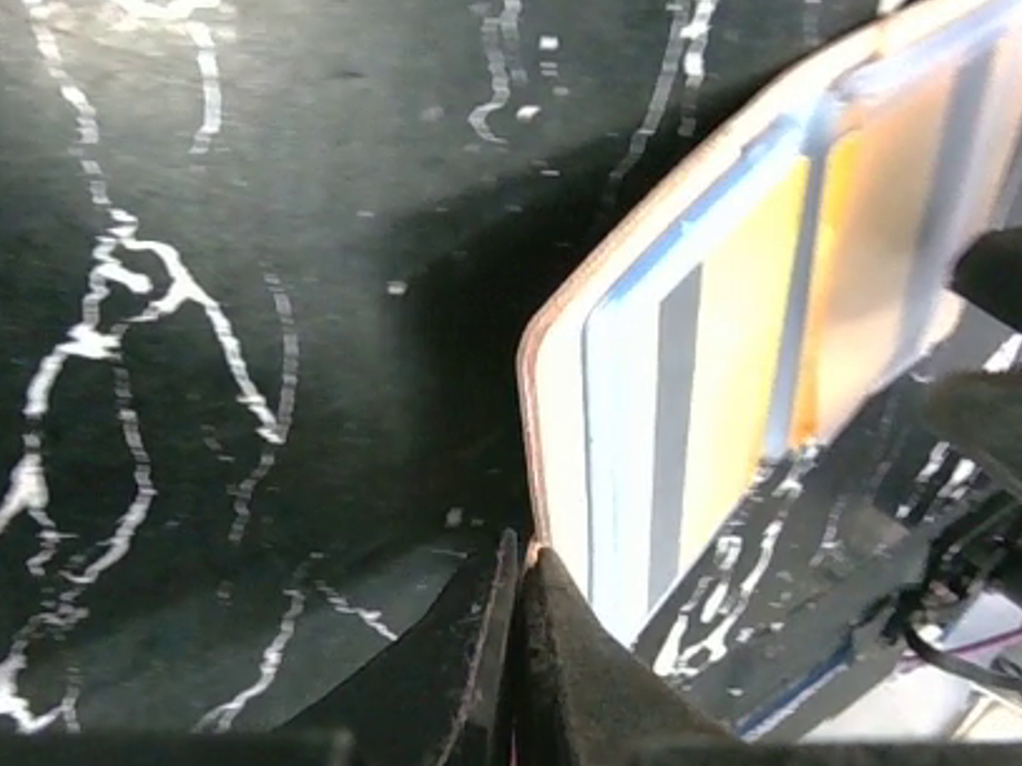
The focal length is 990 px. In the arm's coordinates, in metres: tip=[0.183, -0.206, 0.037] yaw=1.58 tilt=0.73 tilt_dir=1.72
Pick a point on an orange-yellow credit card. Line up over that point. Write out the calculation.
Orange-yellow credit card: at (767, 290)
Spot straight below the gripper: (428, 472)
Offset right in the image ≈ 0.065 m
Offset up in the image ≈ 0.013 m
Image right, in the arm's axes = (cos(yaw), sin(yaw)) = (cos(1.58), sin(1.58)) = (-0.009, 1.000)
Image up, in the arm's axes = (-sin(yaw), cos(yaw)) = (-1.000, -0.009)
Move = offset right · image right + offset up · image up = 0.065 · (-0.009, 1.000) + 0.013 · (-1.000, -0.009) = (-0.014, 0.065) m
New position = tip + move = (0.183, -0.206) + (-0.014, 0.065) = (0.169, -0.141) m
Length of the move = √((-0.014)² + 0.065²) = 0.066 m
Lined up already (within 0.02 m)? 0.066 ≥ 0.02, so no
